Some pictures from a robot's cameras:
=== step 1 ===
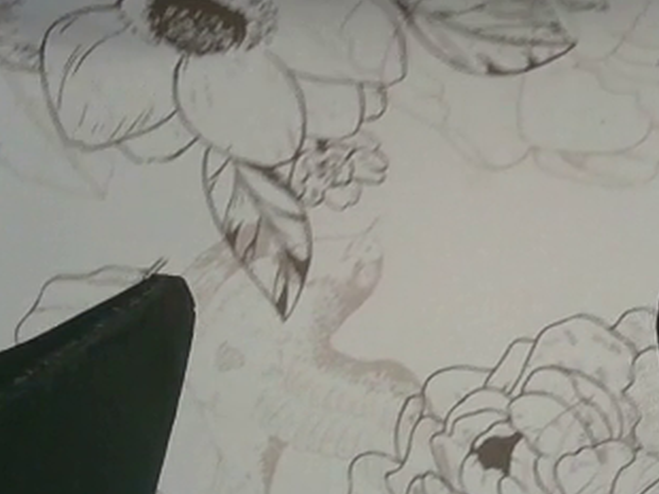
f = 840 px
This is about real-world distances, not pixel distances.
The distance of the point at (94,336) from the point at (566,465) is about 18.9 cm.
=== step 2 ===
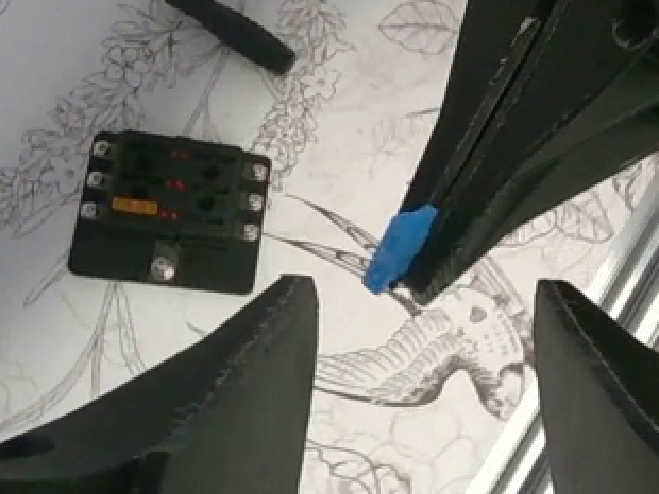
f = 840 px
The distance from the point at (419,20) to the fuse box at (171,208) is 17.2 cm.
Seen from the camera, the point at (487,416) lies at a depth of 41.4 cm.
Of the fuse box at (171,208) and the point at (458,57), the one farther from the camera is the fuse box at (171,208).
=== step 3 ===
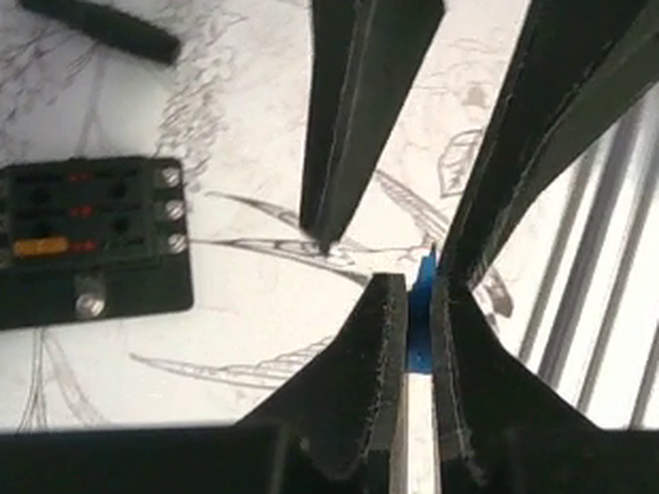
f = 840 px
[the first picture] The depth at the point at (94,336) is 11.6 cm.
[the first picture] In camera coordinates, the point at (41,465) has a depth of 9.9 cm.
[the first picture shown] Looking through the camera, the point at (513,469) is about 26.0 cm away.
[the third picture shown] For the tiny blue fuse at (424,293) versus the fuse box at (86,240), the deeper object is the fuse box.
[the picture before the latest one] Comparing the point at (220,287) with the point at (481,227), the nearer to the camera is the point at (481,227).
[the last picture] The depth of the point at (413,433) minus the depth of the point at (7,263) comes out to -28.2 cm.
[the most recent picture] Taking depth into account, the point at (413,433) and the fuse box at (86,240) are 29.5 cm apart.
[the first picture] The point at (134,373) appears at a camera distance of 12.7 cm.
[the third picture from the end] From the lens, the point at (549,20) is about 20.2 cm away.
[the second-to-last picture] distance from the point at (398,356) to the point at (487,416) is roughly 5.4 cm
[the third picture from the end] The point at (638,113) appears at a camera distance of 21.2 cm.
